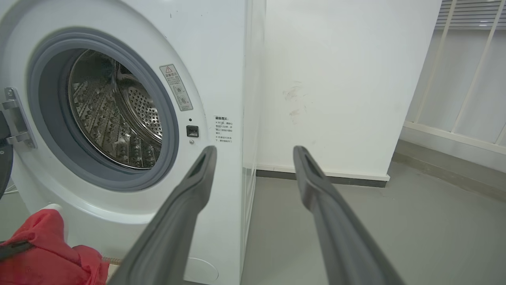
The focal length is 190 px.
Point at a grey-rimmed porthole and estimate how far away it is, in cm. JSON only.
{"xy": [102, 109], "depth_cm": 69.2}
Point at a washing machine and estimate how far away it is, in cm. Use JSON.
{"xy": [159, 78], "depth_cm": 34.2}
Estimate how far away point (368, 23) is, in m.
0.778
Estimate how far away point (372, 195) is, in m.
0.968
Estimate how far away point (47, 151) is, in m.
0.441
